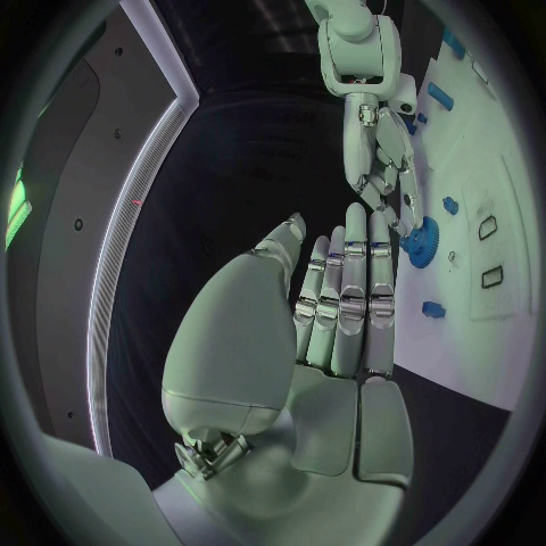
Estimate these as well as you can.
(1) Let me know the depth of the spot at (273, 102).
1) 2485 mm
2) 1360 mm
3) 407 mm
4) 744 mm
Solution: 4)
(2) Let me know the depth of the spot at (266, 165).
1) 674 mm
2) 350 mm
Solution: 1)
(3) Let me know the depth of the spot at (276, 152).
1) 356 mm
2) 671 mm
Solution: 2)
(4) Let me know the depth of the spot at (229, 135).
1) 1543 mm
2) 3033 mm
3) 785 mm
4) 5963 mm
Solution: 3)
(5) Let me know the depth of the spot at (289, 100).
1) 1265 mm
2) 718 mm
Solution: 2)
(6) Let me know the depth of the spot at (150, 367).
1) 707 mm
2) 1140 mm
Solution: 1)
